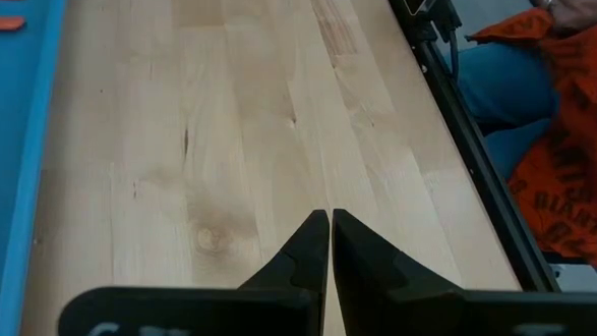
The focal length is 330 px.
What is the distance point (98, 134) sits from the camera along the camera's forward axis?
0.823 feet

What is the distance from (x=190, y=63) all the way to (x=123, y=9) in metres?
0.092

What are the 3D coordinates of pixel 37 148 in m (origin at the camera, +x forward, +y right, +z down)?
(0.215, -0.174, -0.013)

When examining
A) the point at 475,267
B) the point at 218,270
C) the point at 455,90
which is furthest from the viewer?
the point at 455,90

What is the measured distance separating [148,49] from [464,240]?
0.321 m

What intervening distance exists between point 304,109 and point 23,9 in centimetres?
26.7

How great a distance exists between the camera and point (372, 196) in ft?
0.894

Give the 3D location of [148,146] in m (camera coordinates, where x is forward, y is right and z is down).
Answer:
(0.255, -0.116, -0.017)

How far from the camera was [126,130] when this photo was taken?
0.257 metres

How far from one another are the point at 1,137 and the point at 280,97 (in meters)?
0.214

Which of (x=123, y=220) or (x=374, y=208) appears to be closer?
(x=123, y=220)

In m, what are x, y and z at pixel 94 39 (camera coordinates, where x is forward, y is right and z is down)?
(0.291, -0.184, -0.115)

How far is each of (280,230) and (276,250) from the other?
0.015m

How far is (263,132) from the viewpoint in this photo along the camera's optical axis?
0.280 metres

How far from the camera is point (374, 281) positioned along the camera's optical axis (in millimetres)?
63

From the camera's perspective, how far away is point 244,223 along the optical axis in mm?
242

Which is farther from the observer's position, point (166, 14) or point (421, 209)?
point (166, 14)

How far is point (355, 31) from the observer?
14.29 inches

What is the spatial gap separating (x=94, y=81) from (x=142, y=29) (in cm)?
7.3

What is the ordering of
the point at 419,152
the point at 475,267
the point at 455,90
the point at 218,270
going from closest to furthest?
the point at 218,270
the point at 475,267
the point at 419,152
the point at 455,90

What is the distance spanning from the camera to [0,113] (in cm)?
24.3

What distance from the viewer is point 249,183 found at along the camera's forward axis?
0.257 m

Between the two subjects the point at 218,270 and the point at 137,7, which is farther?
the point at 137,7
